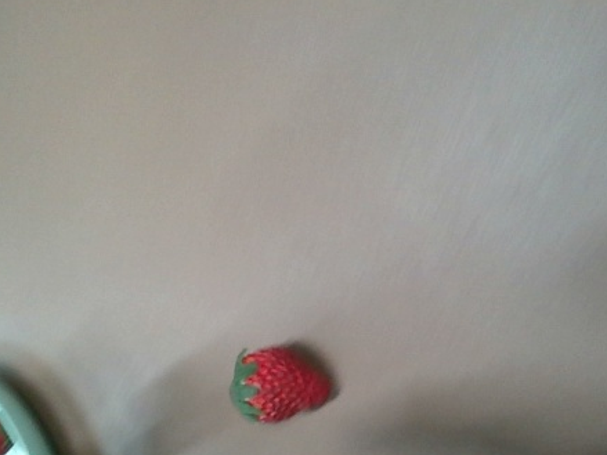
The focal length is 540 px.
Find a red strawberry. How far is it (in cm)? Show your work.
Pixel: (275, 386)
Opposite edges: (232, 384), (331, 384)
Apparent span = 331 - 232 = 99 px
True span ≈ 4.1 cm
Depth = focal length * true span / apparent span = 540 * 4.1 / 99 = 22.4 cm
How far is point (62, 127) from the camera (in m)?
0.300
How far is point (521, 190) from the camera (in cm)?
16.5
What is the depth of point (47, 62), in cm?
29.7
